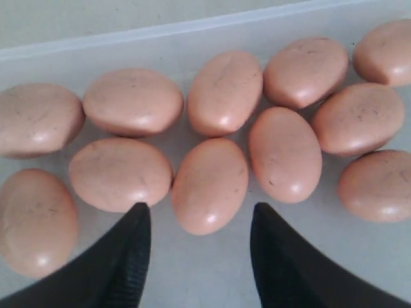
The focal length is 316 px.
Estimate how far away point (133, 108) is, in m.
0.172
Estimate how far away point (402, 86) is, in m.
0.236
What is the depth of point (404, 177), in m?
0.177
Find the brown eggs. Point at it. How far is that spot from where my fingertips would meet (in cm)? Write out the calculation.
Where the fingertips would meet: pixel (202, 225), depth: about 12.0 cm
Brown eggs: pixel (210, 186), depth: about 16.4 cm
Forward = object depth - fingertip depth = 16.4 - 12.0 = 4.4 cm
Right of the fingertips: about 0.4 cm
Down from the fingertips: about -0.8 cm
Distance = sqrt(forward^2 + right^2 + down^2) = sqrt(4.4^2 + 0.4^2 + (-0.8)^2) = 4.5 cm
